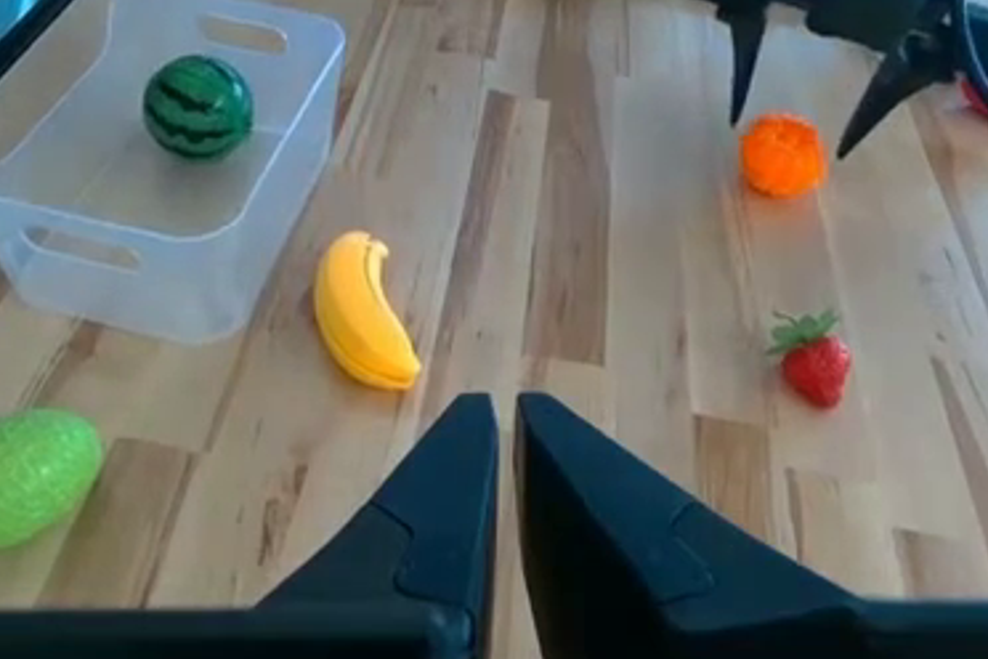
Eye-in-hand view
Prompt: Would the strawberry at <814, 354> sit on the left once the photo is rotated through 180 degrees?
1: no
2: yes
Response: 2

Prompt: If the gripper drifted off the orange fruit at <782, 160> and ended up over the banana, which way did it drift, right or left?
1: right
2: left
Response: 2

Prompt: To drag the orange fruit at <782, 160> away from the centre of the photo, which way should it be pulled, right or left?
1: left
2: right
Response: 2

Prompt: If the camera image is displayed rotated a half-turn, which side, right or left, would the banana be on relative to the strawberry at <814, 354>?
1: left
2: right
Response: 2

